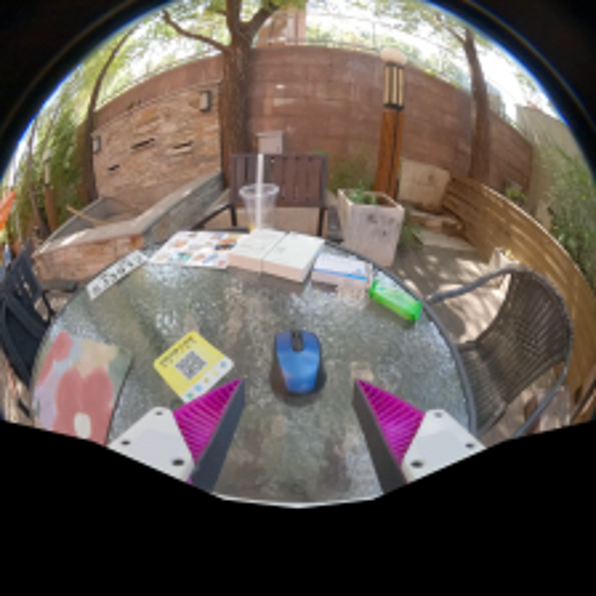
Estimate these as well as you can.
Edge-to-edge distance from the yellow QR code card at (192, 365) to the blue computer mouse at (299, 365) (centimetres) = 5.1
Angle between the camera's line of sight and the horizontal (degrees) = 41
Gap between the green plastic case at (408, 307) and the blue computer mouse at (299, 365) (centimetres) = 13.9
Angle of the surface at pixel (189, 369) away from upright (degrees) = 89
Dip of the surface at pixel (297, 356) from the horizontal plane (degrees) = 4
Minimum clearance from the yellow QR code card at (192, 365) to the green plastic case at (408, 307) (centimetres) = 23.5
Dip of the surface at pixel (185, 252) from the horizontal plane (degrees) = 1
